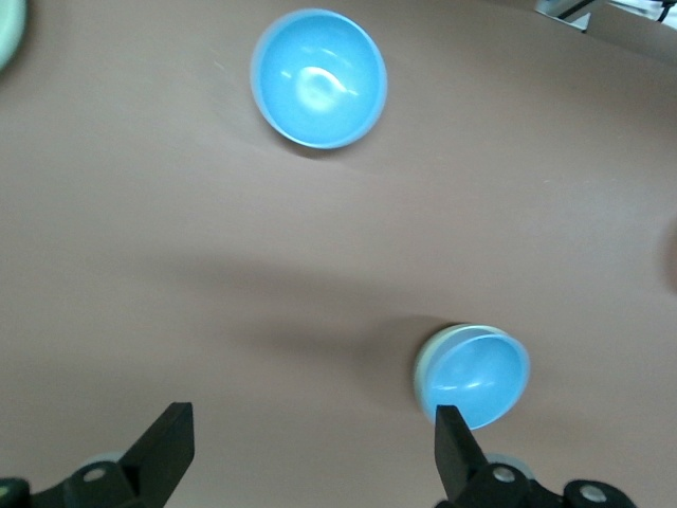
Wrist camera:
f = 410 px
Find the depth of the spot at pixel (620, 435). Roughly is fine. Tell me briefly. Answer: About 61 centimetres.
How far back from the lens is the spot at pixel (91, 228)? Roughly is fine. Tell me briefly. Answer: Its depth is about 45 centimetres.
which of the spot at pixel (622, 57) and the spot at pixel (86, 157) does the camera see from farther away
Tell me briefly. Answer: the spot at pixel (622, 57)
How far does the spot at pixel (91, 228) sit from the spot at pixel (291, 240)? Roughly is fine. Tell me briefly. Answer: Roughly 22 centimetres in a straight line.
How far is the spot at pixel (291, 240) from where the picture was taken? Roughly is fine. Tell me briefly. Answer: It's about 49 centimetres away.
